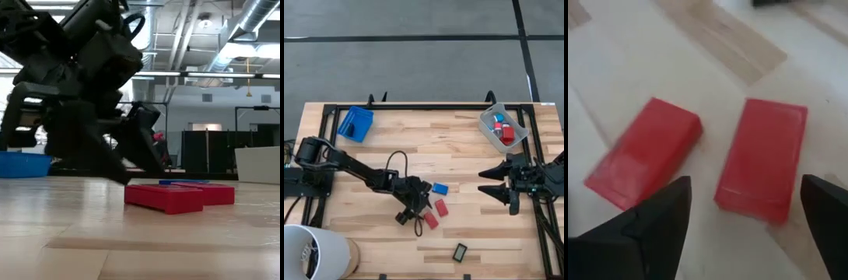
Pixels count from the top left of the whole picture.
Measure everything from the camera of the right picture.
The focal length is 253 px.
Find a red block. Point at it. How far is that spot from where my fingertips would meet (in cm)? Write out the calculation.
Where the fingertips would meet: pixel (750, 186), depth ≈ 11.0 cm
Red block: pixel (762, 158), depth ≈ 12.3 cm
Forward = object depth − fingertip depth = 12.3 − 11.0 = 1.3 cm
Right of the fingertips ≈ 0.7 cm
Down from the fingertips ≈ -1.1 cm
Straight-line distance = √(forward² + right² + down²) = √(1.3² + 0.7² + (-1.1)²) = 1.8 cm
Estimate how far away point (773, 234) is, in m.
0.12
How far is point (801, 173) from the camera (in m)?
0.13
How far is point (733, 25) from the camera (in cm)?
19.8
